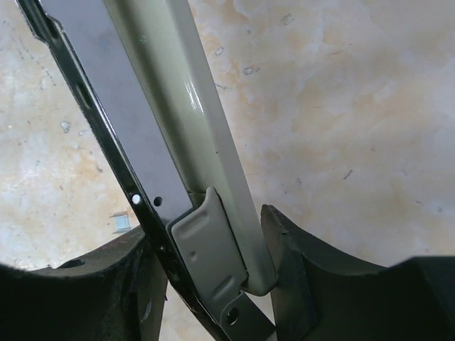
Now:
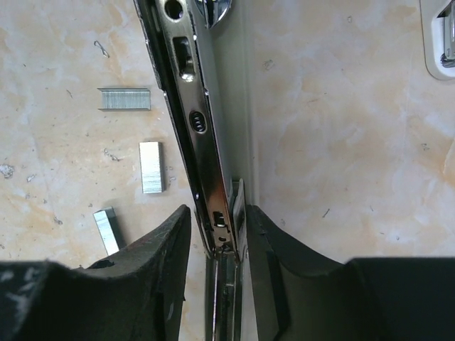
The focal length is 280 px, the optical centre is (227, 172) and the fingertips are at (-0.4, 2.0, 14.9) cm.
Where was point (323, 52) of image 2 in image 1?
[348, 2]
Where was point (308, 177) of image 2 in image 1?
[328, 135]
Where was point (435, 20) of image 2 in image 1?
out of view
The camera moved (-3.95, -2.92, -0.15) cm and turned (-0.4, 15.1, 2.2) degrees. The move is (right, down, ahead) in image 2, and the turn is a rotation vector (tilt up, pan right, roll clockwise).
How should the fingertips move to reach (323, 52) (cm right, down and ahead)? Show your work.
Same point in image 1: (348, 2)
Lens distortion: small
Corrected for the turn = (348, 2) rotated by (0.4, -15.1, -2.2) degrees = (262, 8)
Disparity in x = 262 - 323 = -61 px
Pixels from centre = 262 - 227 = 35 px
Depth = (focal length × move right - pixels from centre × move ahead) / disparity = (280 × (-3.95) - 35 × (-0.15)) / (-61) = (-1106 - (-5.25)) / (-61) = -1100.75 / (-61) = 18.0 cm
Right of the camera ≈ 6.3 cm
Down from the camera ≈ -7.8 cm
Offset = (right, down, depth) - fingertips = (6.3, -7.8, 18.0) - (-0.4, 2.0, 14.9) = (6.7, -9.8, 3.1) cm
Between the fingers? no
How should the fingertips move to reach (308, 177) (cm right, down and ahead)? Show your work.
Same point in image 1: (328, 135)
Lens distortion: small
Corrected for the turn = (328, 135) rotated by (0.4, -15.1, -2.2) degrees = (249, 133)
Disparity in x = 249 - 308 = -59 px
Pixels from centre = 249 - 227 = 22 px
Depth = (focal length × move right - pixels from centre × move ahead) / disparity = (280 × (-3.95) - 22 × (-0.15)) / (-59) = (-1106 - (-3.3)) / (-59) = -1102.7 / (-59) = 18.7 cm
Right of the camera = (x - centre x) × depth / focal length = (308 - 227) × 18.7 / 280 = 5.4 cm
Down from the camera = (y - centre y) × depth / focal length = (177 - 172) × 18.7 / 280 = 0.3 cm
Offset = (right, down, depth) - fingertips = (5.4, 0.3, 18.7) - (-0.4, 2.0, 14.9) = (5.8, -1.7, 3.8) cm
Between the fingers? no
